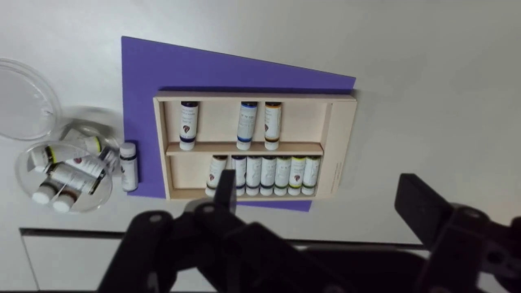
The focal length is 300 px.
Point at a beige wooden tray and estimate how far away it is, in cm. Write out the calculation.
Location: (317, 114)
Edges: (159, 145), (346, 148)
Size in the image = sqrt((346 - 159)**2 + (148 - 145)**2) = 187 px
True size ~ 28.5 cm
Distance from the camera = focal length * true size / size in the image = 300 * 28.5 / 187 = 45.7 cm
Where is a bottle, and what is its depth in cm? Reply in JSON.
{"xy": [127, 149], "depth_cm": 44.2}
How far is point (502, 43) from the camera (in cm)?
44.4
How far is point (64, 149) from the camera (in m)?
0.391
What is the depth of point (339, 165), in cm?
48.7
